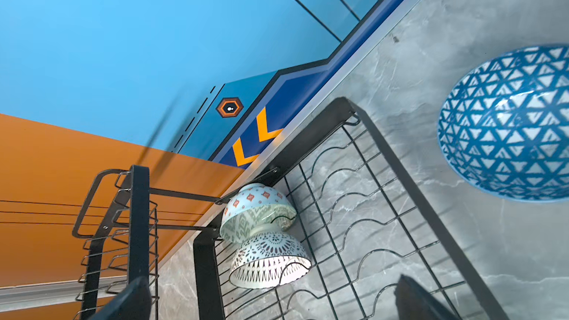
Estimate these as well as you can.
Side offset from my fingertips to the blue-floral white bowl at x=537, y=128? I need it in centimetres.
=> 23.9 centimetres right
Depth reading at the blue-floral white bowl at x=537, y=128? I need it in centimetres.
=> approx. 22.1 centimetres
From the hand camera, give the blue-floral white bowl at x=537, y=128's vertical offset from the gripper centerline. I need it in centimetres.
=> 0.3 centimetres up
